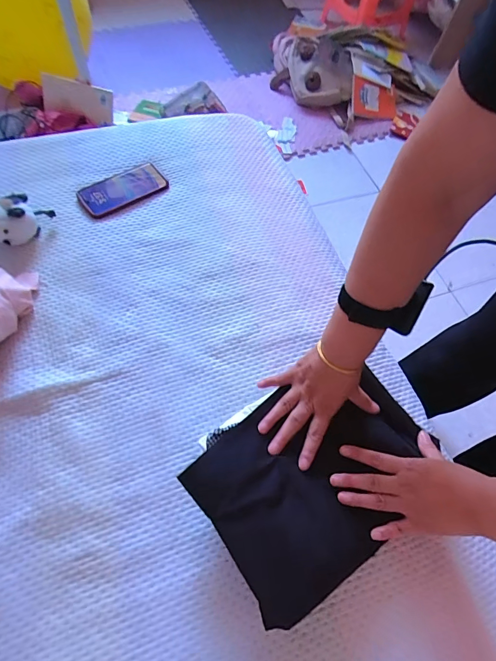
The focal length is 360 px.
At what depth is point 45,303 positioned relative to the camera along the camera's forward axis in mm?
599

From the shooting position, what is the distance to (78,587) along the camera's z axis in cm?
43.1

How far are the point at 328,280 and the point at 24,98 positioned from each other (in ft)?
5.25

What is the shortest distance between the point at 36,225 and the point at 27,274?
107mm

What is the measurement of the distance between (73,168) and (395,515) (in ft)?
2.80

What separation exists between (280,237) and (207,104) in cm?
114.8

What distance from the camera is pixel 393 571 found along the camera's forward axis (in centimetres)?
45.4

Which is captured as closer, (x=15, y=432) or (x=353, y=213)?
(x=15, y=432)

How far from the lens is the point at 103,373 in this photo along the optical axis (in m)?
0.55

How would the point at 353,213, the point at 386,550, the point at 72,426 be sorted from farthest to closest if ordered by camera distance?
the point at 353,213 → the point at 72,426 → the point at 386,550

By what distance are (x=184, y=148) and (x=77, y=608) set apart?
2.759ft

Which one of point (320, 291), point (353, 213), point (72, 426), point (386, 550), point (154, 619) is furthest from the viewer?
point (353, 213)

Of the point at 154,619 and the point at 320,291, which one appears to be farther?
the point at 320,291

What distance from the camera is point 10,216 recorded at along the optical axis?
1.987 feet

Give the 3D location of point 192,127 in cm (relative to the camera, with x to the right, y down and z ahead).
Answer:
(-13.1, -48.2, 85.2)

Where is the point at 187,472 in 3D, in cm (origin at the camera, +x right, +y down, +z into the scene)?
(-7.5, 17.5, 44.1)

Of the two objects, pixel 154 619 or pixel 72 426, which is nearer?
pixel 154 619

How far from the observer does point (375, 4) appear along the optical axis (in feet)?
6.38

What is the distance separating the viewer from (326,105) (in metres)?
1.73

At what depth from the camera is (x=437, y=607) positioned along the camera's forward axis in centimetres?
44.5

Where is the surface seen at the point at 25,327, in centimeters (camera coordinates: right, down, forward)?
(-35.8, -0.5, 57.8)

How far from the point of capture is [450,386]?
2.222ft

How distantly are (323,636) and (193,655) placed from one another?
152 millimetres
